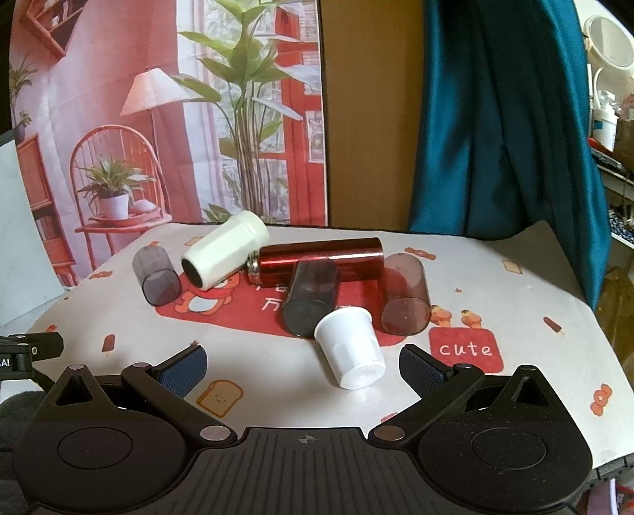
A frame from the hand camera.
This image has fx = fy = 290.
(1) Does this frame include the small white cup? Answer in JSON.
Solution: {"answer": true}
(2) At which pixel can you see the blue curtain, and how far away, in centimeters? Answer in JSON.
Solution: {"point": [507, 119], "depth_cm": 36}
